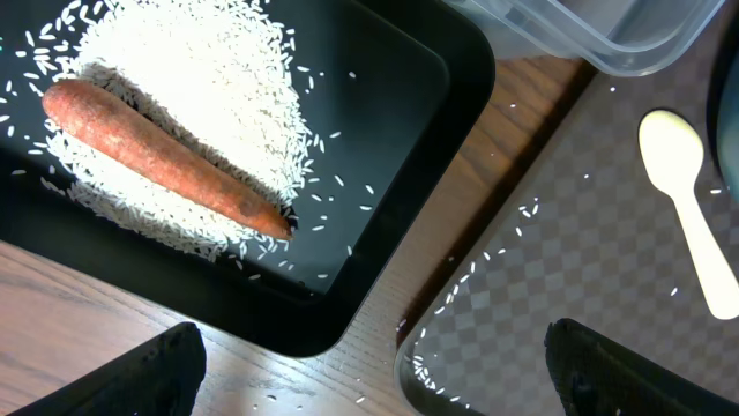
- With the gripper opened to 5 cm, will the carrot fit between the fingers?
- Yes
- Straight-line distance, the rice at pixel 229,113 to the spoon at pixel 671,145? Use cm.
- Around 25.5 cm
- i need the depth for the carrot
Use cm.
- Around 16.8 cm
